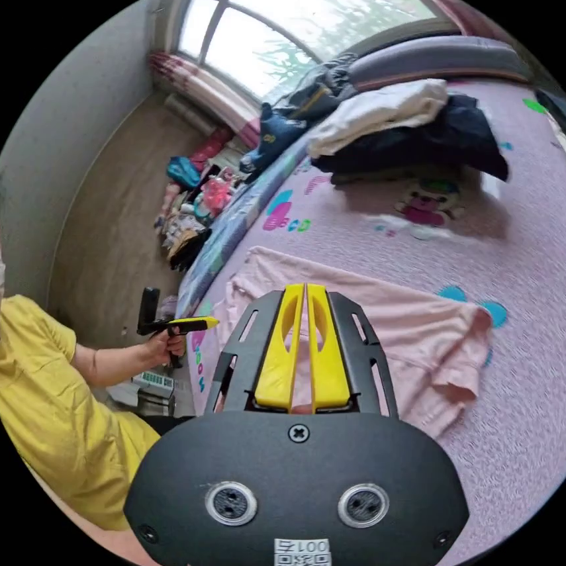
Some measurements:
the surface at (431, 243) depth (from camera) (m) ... 0.198
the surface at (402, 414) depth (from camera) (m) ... 0.139
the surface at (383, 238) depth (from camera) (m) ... 0.263
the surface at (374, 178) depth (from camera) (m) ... 0.319
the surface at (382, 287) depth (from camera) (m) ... 0.226
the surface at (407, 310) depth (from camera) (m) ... 0.186
